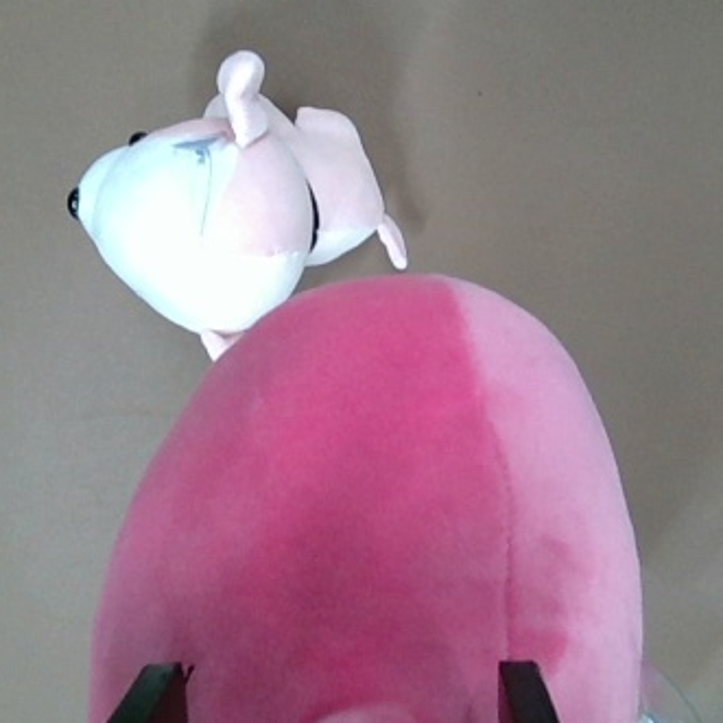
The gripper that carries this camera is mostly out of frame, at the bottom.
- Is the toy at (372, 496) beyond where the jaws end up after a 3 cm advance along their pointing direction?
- no
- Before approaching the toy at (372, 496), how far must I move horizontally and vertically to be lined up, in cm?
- right: 0.6 cm, then up: 3.7 cm
